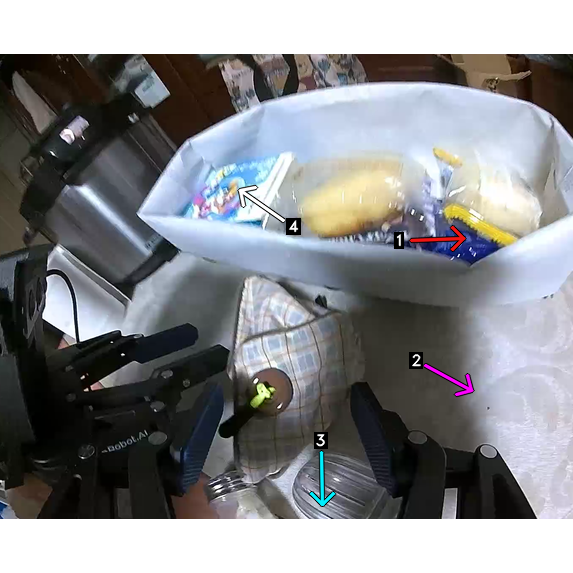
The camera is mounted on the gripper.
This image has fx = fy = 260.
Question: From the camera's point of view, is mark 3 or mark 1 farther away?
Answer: mark 1

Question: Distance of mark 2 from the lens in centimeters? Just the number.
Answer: 11.0

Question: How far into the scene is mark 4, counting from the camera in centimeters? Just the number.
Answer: 20.7

